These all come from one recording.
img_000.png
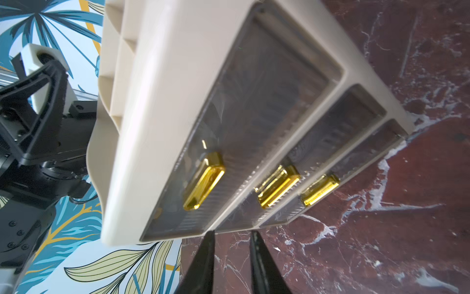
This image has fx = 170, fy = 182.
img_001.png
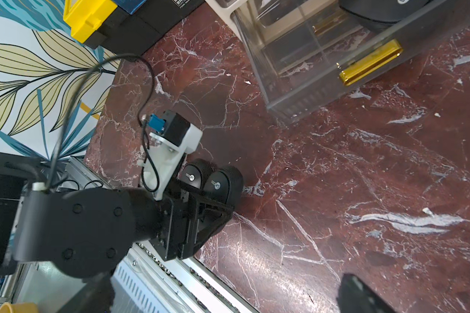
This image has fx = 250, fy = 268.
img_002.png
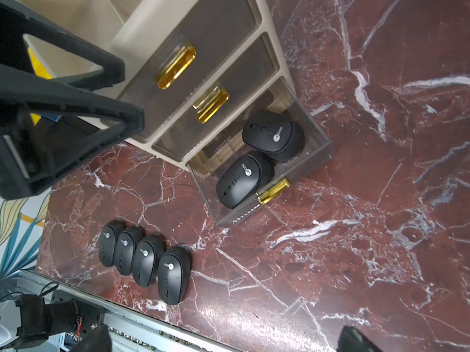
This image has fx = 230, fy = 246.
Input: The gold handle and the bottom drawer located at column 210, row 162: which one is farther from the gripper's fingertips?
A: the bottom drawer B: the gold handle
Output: A
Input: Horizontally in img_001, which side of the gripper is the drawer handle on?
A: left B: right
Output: B
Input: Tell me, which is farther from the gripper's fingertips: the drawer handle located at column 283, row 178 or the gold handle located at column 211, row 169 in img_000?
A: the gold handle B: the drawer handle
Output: B
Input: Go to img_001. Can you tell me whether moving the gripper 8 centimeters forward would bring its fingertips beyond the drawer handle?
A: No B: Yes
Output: A
